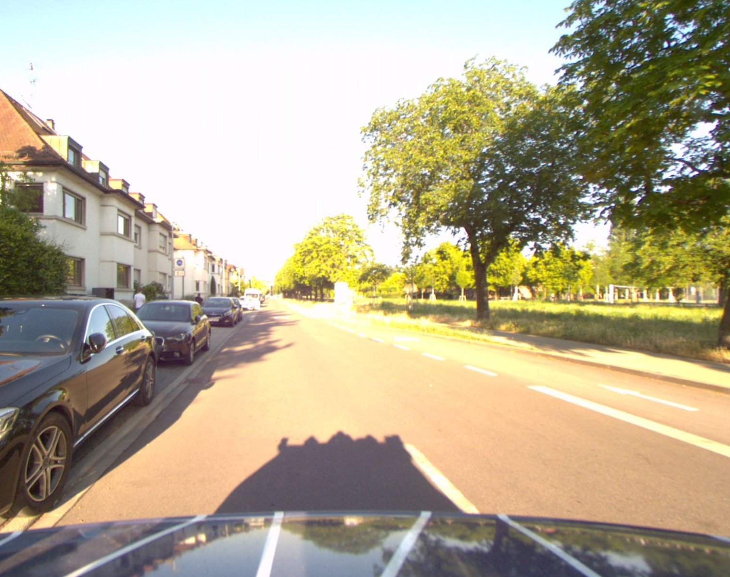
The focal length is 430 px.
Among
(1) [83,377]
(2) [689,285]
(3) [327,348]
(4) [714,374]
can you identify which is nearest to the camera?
(1) [83,377]

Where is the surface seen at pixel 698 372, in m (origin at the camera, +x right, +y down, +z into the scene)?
(5.71, 1.51, 9.04)

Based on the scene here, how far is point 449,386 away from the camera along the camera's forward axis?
7.94m

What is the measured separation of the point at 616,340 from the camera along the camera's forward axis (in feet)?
41.0

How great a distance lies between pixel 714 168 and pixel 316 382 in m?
11.2

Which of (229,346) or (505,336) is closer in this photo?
(229,346)

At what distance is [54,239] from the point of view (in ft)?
52.9

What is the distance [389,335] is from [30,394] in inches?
573

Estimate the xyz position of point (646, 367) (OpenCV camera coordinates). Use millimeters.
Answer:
(5207, 1521, 9594)

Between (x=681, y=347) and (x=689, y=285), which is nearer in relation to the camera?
(x=681, y=347)

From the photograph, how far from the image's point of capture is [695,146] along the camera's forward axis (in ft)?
43.6

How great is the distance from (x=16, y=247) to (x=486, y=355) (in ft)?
37.8

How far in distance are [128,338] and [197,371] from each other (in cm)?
435

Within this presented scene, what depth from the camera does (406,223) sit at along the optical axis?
1908cm

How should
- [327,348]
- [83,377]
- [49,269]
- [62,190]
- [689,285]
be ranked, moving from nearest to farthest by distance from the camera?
[83,377]
[49,269]
[327,348]
[62,190]
[689,285]

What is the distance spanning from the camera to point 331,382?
26.8 feet

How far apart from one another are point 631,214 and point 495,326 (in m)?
8.21

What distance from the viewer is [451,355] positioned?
460 inches

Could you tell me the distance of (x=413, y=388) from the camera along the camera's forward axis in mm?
7723

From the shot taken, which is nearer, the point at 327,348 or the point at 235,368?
the point at 235,368

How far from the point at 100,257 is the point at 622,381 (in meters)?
22.3

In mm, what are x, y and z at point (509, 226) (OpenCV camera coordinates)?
(5655, -2556, 19663)

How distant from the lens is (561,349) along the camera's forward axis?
39.5 ft
